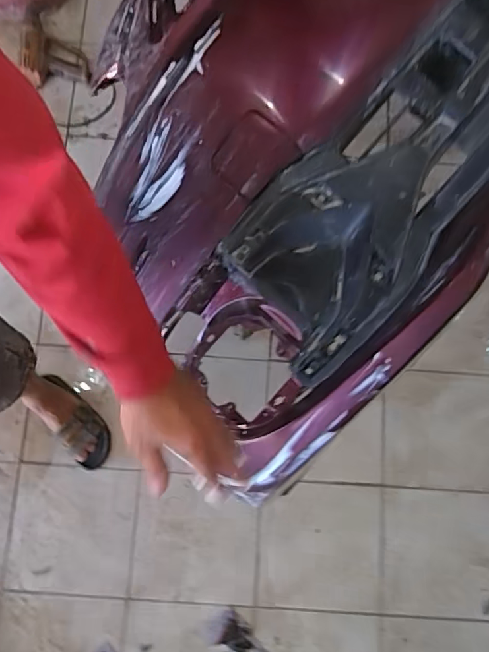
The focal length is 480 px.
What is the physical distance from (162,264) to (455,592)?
3.493 feet

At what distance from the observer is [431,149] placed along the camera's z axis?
502 millimetres

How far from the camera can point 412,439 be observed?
1197 mm

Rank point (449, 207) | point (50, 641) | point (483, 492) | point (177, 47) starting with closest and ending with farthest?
point (449, 207), point (177, 47), point (50, 641), point (483, 492)

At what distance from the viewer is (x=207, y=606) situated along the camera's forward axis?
107.1 centimetres

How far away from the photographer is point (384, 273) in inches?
20.47

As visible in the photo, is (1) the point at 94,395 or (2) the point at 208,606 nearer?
(2) the point at 208,606

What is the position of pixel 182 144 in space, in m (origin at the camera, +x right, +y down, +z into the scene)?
(-0.068, -0.197, 0.553)

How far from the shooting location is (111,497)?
113.3 cm

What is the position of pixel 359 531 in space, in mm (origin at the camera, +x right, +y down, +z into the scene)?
(281, 500, 1135)

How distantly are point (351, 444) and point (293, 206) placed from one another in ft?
2.705

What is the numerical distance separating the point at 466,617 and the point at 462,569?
110mm

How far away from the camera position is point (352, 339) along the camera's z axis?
0.527 m

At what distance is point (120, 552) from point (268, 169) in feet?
3.150

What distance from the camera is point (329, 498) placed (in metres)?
1.151

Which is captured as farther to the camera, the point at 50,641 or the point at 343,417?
the point at 50,641

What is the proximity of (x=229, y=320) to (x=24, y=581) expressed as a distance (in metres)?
0.882

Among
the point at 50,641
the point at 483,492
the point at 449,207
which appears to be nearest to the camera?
the point at 449,207

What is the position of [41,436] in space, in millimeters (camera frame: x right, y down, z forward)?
(-501, 273, 1173)

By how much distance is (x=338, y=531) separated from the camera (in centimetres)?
113.3

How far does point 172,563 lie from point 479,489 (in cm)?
76.6

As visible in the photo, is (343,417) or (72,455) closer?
(343,417)

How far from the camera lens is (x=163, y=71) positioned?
593 mm
